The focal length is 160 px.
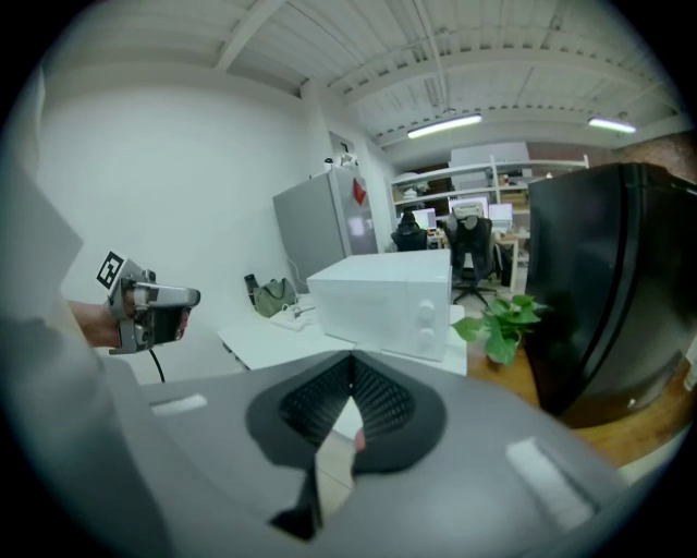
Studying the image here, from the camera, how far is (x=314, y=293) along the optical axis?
0.581 meters

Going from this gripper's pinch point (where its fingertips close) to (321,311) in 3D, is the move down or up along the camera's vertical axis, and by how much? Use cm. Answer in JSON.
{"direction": "down", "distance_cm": 8.4}

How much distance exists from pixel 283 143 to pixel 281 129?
0.160 m

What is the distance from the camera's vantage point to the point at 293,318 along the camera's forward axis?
752 mm

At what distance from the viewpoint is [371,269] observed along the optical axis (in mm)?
512

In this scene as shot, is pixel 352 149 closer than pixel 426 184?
Yes

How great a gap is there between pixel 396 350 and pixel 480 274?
5.450 feet

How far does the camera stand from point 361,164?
183.3 centimetres

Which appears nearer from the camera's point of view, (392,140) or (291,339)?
(291,339)

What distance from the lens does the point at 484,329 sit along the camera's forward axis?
0.320 metres

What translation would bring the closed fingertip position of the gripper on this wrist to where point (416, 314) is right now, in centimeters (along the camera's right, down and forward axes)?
(17.2, 4.7, 28.1)

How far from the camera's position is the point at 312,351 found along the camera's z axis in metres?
0.566

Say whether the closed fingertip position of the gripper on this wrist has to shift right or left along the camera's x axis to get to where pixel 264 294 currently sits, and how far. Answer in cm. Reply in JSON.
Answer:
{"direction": "left", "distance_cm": 49.1}

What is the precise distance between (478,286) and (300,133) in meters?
2.776

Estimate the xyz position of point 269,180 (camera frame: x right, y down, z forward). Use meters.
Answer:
(-0.623, -0.723, 1.094)

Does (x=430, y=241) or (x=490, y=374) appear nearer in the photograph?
(x=490, y=374)

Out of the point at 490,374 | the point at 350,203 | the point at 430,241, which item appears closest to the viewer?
the point at 490,374

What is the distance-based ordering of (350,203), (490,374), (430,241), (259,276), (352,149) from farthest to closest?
1. (430,241)
2. (352,149)
3. (259,276)
4. (350,203)
5. (490,374)

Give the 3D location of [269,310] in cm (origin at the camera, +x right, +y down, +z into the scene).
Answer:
(-46.8, 20.8, 88.5)

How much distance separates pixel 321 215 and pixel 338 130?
4.355 feet

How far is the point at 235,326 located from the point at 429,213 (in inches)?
115.54

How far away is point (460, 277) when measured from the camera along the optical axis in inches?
66.34

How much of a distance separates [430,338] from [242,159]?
4.846 feet

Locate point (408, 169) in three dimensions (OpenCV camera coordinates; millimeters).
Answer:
(1562, -2795, 3826)

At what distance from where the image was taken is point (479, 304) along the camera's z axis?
1621 mm

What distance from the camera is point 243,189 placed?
0.942 m

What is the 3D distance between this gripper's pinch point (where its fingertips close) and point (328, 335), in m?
0.569
